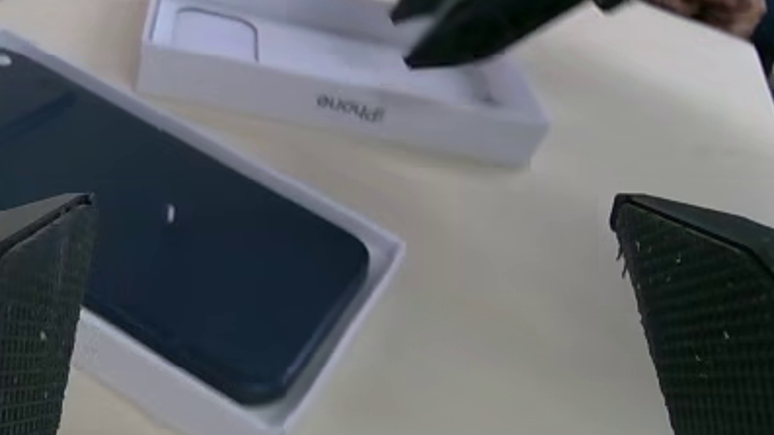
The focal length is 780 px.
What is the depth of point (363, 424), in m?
0.216
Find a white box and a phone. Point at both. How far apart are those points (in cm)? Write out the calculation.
White box: pixel (236, 39), depth ≈ 37.3 cm
Phone: pixel (215, 270), depth ≈ 22.5 cm
Offset across the image ≈ 8.8 cm
Depth offset = 37.3 - 22.5 = 14.8 cm
Straight-line distance = √(offset across the image² + depth offset²) = √(8.8² + 14.8²) = 17.2 cm
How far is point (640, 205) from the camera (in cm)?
9.9
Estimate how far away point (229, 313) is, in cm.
21.2
